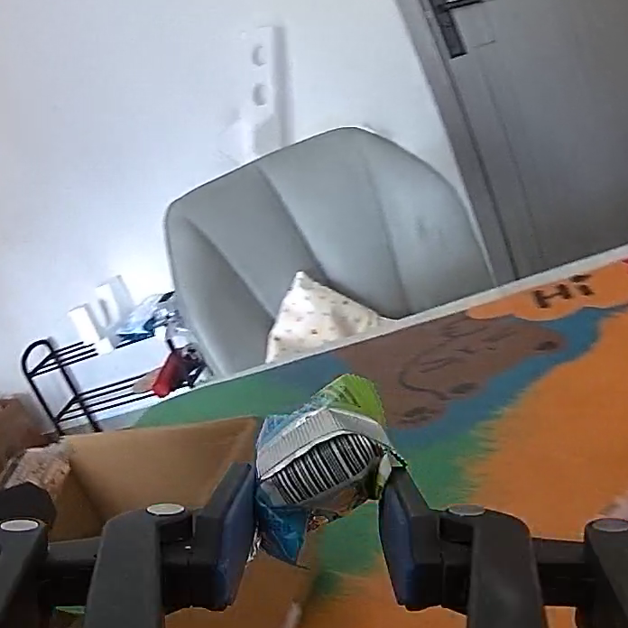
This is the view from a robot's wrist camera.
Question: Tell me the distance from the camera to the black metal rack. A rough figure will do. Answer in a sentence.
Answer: I'd estimate 243 centimetres.

